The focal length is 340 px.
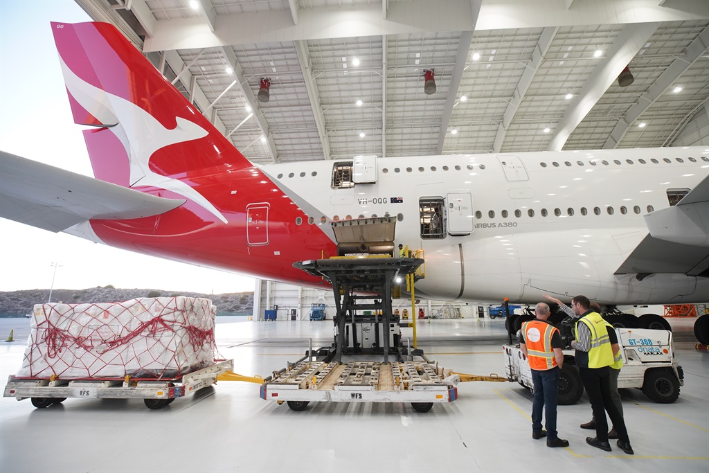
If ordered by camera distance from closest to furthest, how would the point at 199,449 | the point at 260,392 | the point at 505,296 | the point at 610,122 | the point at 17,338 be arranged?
the point at 199,449, the point at 260,392, the point at 505,296, the point at 17,338, the point at 610,122

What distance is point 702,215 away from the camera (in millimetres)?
6234

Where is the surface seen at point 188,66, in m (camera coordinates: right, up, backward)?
(-7.68, 7.86, -15.65)

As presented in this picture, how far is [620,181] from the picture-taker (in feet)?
29.7

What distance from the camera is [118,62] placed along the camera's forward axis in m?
8.97

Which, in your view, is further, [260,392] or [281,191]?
[281,191]

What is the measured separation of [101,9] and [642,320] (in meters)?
20.3

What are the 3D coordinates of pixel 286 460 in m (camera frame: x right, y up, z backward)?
(-0.60, -1.99, -2.99)

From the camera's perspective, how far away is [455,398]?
4.03m

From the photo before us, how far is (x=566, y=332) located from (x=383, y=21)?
13016mm

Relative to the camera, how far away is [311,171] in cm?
974

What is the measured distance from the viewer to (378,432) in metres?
3.57

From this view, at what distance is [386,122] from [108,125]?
14.3 meters

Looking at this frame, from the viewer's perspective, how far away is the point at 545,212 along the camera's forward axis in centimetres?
884

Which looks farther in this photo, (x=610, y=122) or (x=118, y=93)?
(x=610, y=122)

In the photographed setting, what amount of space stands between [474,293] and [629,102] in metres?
19.9

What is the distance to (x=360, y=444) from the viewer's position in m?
3.29

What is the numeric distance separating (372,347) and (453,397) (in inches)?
168

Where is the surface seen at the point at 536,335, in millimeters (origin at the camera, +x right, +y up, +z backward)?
(1840, -999, -3406)

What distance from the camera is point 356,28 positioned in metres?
13.7

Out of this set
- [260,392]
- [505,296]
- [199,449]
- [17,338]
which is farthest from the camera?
[17,338]

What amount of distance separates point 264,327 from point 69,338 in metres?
16.6

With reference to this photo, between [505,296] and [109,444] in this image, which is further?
[505,296]
